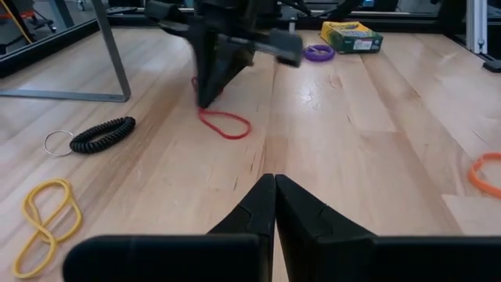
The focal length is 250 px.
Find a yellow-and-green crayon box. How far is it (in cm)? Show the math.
Position in the image: (350, 37)
Edges: (321, 36), (382, 38)
Apparent size = √((382 − 321)² + (38 − 36)²) = 61 px
Real size ≈ 10.8 cm
Distance = focal length × real size / apparent size = 250 × 10.8 / 61 = 44.3 cm
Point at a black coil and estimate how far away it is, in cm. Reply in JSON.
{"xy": [115, 128], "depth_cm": 26.0}
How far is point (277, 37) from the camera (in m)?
0.25
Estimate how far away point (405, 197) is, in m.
0.19
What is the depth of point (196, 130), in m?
0.26
